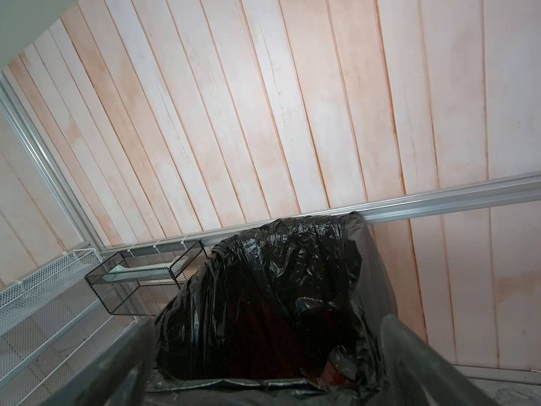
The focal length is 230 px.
the spot at (x=200, y=178) depth (from camera) (metres): 0.564
the spot at (x=146, y=93) depth (from camera) (metres): 0.519
the spot at (x=219, y=304) depth (from camera) (metres): 0.398
the spot at (x=77, y=290) depth (from camera) (metres): 0.676
the spot at (x=455, y=106) depth (from camera) (metres): 0.351
the spot at (x=216, y=46) depth (from camera) (metres): 0.435
